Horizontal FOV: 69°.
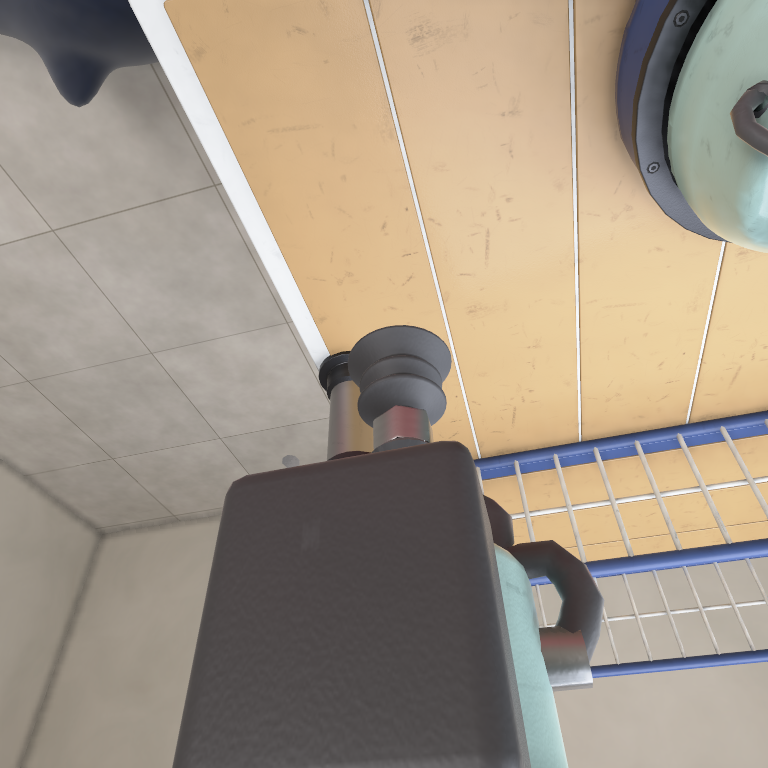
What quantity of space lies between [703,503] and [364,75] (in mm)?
503

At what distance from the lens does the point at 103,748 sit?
1.934 metres

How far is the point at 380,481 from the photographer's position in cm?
6.5

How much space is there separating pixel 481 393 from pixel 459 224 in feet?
0.505

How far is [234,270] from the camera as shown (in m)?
1.521

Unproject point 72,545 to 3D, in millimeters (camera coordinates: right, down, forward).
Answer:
(-1325, 687, 2390)

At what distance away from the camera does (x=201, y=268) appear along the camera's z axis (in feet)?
4.968

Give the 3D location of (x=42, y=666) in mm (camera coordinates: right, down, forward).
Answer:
(-1296, 1072, 2133)

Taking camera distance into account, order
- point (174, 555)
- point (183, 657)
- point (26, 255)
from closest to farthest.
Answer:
point (26, 255) → point (183, 657) → point (174, 555)

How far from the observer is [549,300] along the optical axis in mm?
376

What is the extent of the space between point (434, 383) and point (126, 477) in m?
2.388

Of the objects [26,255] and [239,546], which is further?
[26,255]

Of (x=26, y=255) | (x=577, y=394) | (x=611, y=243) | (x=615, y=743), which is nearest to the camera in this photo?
(x=611, y=243)

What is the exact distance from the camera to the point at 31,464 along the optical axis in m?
2.162

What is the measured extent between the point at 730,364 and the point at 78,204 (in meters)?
1.444

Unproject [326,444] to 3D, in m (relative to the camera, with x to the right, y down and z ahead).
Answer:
(-0.215, 0.227, 2.105)

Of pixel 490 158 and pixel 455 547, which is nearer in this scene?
pixel 455 547

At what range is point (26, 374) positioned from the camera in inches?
70.85

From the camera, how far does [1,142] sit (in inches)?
49.45

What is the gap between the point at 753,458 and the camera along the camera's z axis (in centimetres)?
49.6

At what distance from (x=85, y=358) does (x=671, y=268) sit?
178.4 cm

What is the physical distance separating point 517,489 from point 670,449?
13.6cm

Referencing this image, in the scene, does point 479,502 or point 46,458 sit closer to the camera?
point 479,502
